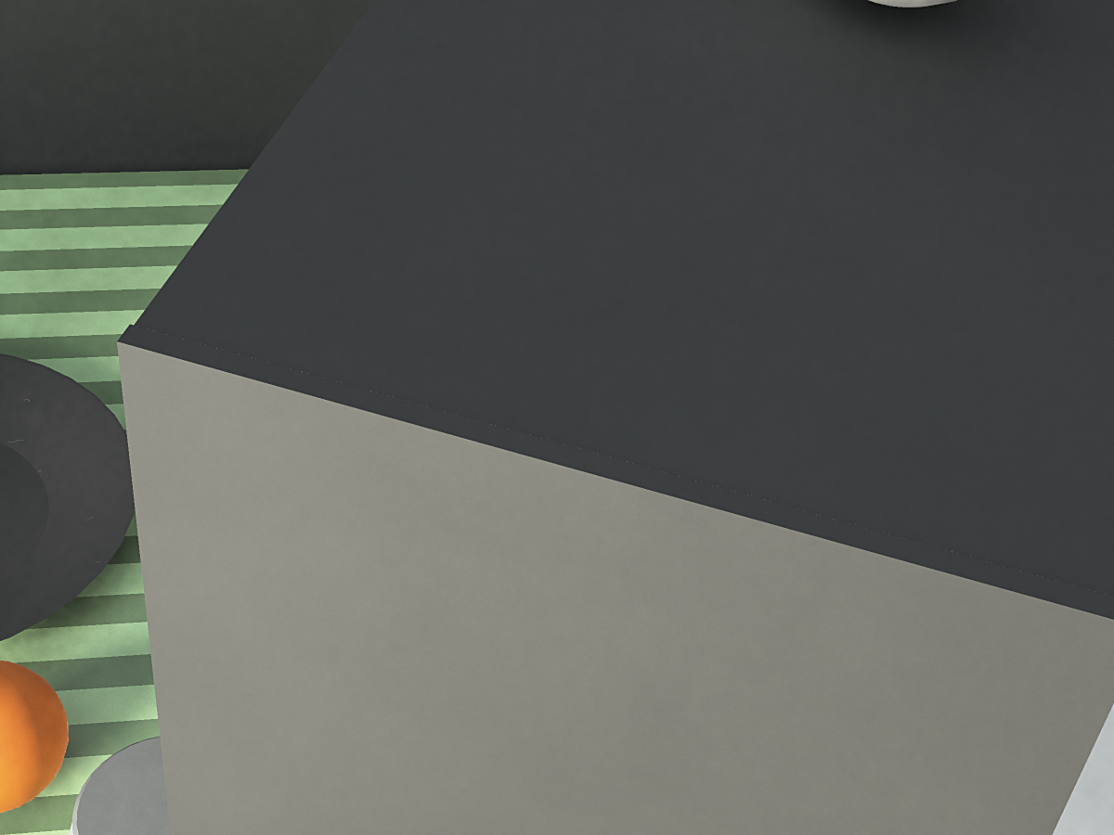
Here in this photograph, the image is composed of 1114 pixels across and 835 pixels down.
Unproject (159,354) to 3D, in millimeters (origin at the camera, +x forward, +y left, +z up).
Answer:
(354, 75, 12)

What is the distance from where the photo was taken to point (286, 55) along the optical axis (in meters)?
1.31

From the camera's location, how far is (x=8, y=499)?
1.09 metres

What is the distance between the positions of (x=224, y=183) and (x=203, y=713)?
3.100 ft

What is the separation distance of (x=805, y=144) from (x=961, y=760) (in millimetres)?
141

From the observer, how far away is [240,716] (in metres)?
0.42

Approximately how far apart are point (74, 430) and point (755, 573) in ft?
2.77

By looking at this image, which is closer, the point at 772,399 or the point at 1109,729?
the point at 772,399

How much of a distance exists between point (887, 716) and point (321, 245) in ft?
0.48

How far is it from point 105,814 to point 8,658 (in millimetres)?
247

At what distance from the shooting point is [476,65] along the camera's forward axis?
43.2cm

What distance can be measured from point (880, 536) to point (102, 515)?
807 millimetres

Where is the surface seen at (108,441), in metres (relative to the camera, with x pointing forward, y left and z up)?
(1.113, 0.265, -0.014)

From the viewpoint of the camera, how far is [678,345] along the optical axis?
14.47 inches

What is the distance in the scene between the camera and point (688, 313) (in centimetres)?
37.5

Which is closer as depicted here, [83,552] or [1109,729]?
[83,552]

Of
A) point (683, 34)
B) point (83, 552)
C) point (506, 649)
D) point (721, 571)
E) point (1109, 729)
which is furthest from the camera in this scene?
point (1109, 729)

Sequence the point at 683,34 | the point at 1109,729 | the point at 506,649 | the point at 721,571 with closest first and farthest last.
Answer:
the point at 721,571
the point at 506,649
the point at 683,34
the point at 1109,729

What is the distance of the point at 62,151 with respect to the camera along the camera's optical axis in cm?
133.9

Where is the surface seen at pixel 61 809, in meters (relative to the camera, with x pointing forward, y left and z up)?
(0.953, 0.251, -0.199)

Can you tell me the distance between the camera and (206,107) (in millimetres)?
1331

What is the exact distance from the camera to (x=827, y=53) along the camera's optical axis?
44.7 centimetres

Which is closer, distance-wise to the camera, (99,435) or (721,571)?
(721,571)
